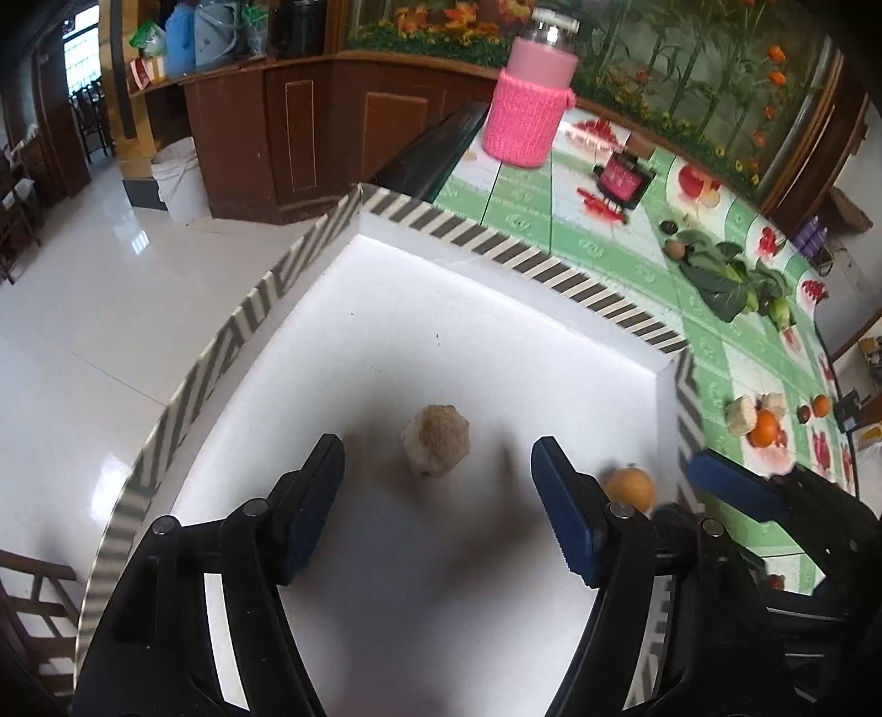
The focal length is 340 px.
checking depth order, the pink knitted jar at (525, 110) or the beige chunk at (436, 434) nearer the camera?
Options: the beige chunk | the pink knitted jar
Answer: the beige chunk
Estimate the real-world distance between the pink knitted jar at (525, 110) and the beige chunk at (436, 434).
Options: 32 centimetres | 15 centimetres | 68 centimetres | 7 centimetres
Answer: 32 centimetres
